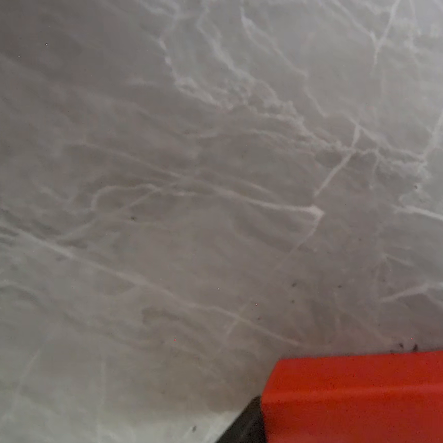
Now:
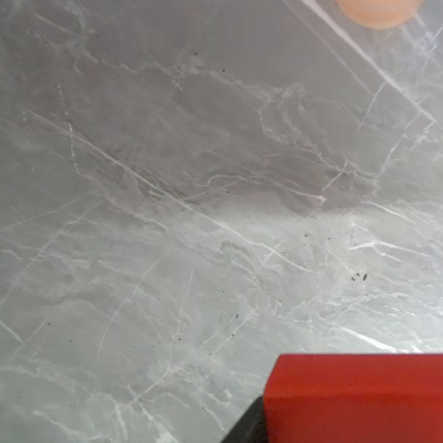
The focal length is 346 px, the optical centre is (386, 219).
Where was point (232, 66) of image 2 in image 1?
out of view
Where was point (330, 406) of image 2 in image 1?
moved
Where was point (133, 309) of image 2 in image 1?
[20, 431]
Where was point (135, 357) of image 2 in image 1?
out of view
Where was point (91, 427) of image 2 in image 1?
out of view
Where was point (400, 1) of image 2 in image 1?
out of view
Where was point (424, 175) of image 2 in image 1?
out of view
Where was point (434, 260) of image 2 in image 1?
out of view
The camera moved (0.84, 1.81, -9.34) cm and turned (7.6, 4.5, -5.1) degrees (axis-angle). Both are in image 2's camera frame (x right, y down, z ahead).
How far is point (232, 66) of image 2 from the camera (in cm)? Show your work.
Same point in image 1: out of view, so can't triangulate
Depth by eye ≈ 17.2 cm
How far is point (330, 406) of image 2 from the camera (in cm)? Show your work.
Same point in image 1: it moved, so can't triangulate
Depth by eye ≈ 8.4 cm
